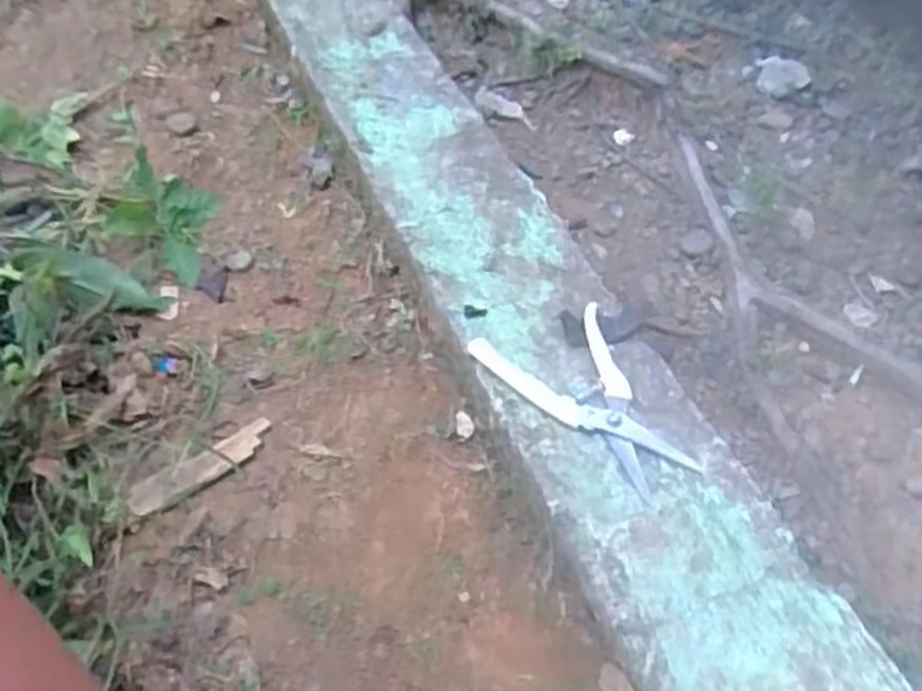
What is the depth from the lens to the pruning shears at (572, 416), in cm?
66.0
